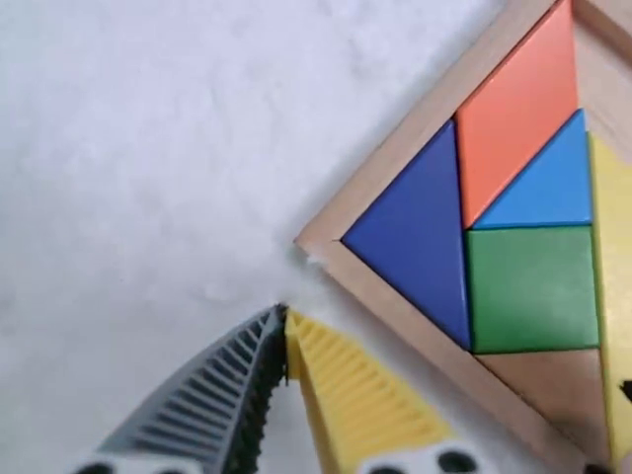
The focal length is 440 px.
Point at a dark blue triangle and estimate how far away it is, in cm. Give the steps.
Position in the image: (415, 238)
Edge pixels: (344, 244), (462, 234)
Size in pixels = sqrt((462 - 344)^2 + (244 - 234)^2) = 118 px
Actual size: about 3.6 cm
Depth = focal length * actual size / size in pixels = 440 * 3.6 / 118 = 13.4 cm
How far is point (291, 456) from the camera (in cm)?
13.5
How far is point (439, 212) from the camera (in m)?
0.14
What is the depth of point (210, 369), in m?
0.10
